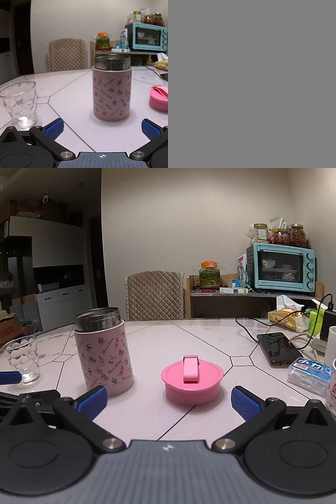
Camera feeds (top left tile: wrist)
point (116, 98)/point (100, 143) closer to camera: point (100, 143)
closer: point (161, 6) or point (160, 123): point (160, 123)
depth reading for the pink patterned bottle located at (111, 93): 22 cm
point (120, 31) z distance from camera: 131 cm
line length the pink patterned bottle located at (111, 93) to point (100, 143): 9 cm
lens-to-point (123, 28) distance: 130 cm
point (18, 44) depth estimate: 268 cm
